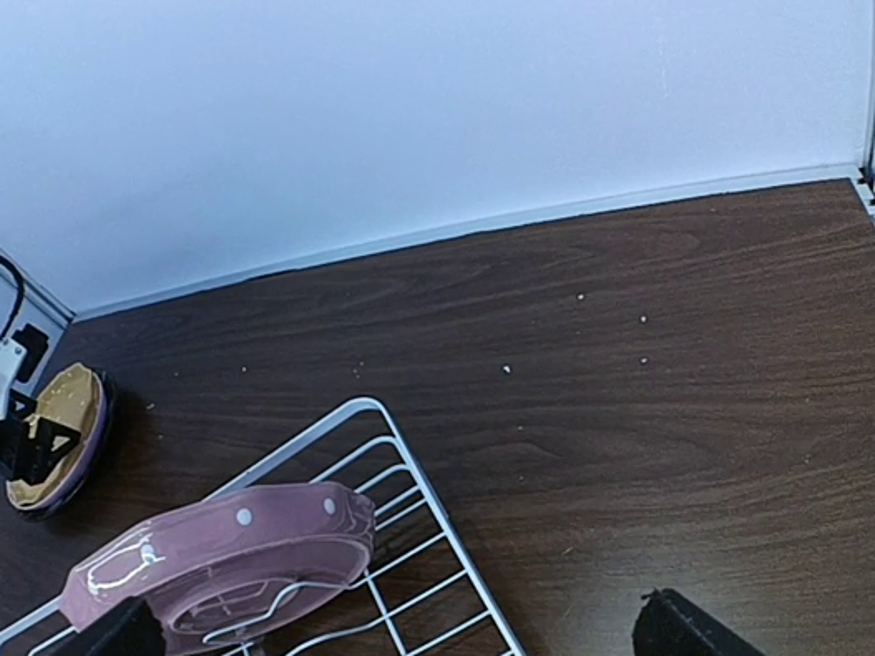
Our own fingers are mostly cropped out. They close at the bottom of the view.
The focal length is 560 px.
The gap between the jaw tips and the pink plate at 229,567 is about 7 in.
